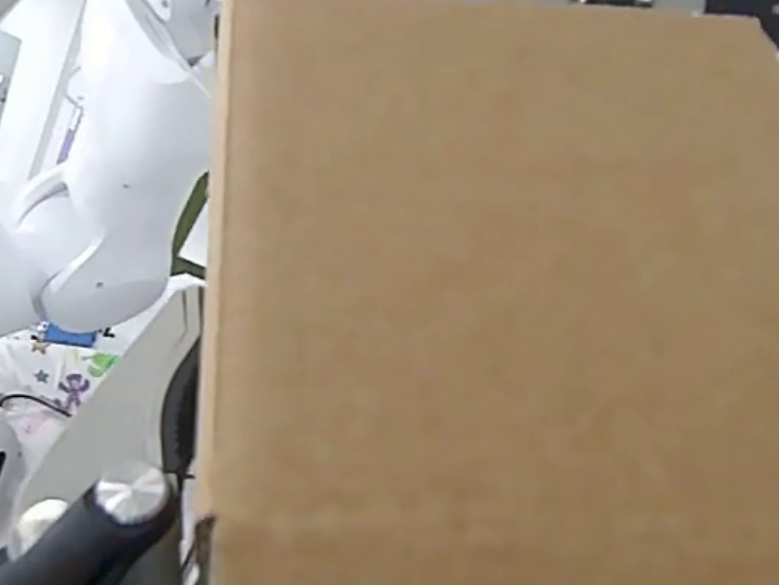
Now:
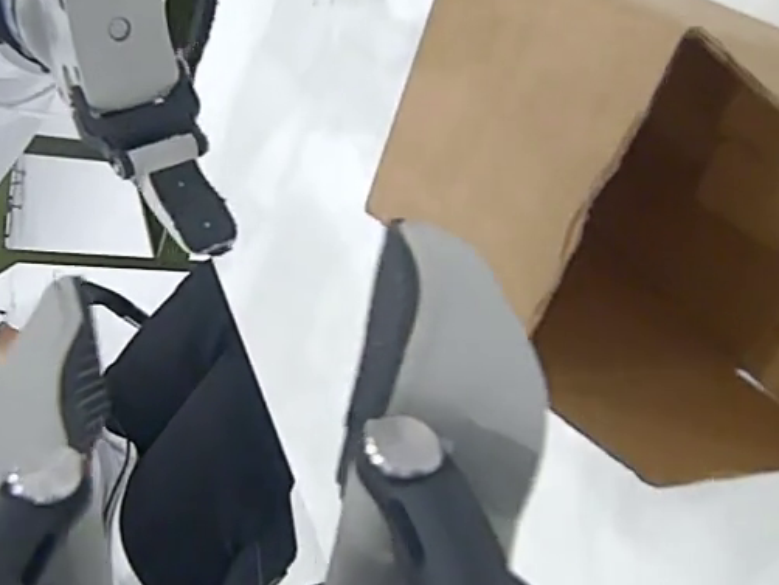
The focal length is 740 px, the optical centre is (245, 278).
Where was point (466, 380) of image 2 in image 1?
moved
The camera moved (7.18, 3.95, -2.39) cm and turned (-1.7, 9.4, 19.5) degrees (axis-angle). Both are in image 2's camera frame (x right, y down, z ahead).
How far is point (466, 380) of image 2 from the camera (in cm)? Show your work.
Same point in image 1: it moved, so can't triangulate
Depth by eye ≈ 8.8 cm
